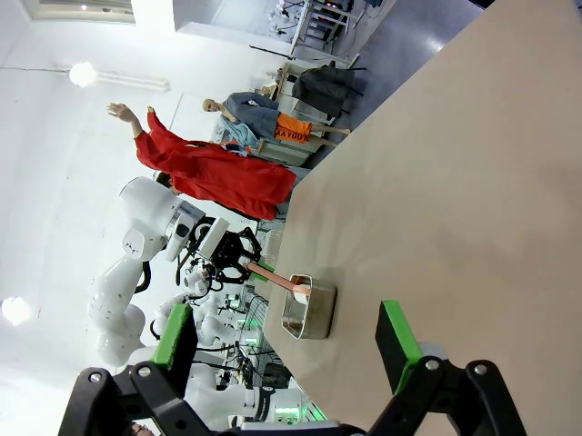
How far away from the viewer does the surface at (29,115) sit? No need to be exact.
12 ft
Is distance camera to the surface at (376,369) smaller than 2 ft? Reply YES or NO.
YES
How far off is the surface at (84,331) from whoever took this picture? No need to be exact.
13 ft
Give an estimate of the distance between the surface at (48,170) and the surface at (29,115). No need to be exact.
3 ft
